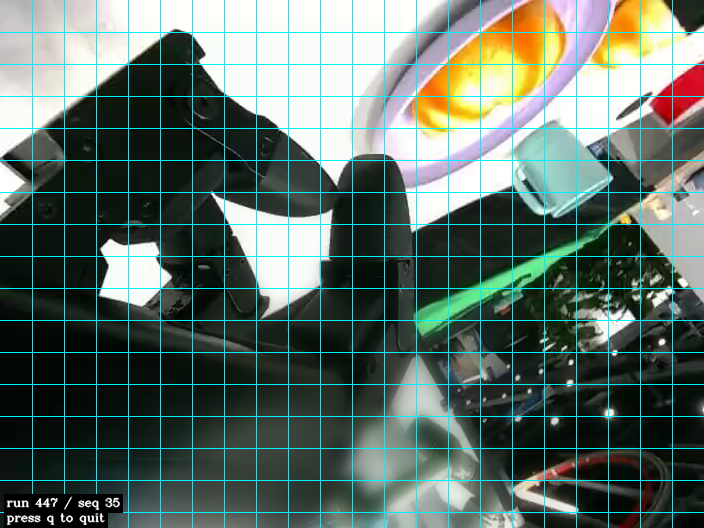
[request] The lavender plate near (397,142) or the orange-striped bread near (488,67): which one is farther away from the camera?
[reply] The lavender plate.
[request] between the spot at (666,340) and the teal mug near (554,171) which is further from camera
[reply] The spot at (666,340).
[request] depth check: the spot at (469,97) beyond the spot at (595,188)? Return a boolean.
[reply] False
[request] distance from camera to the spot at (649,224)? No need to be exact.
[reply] 2579mm.
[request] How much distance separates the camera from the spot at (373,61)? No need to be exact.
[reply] 244mm.
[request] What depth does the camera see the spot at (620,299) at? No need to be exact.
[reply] 3954mm.
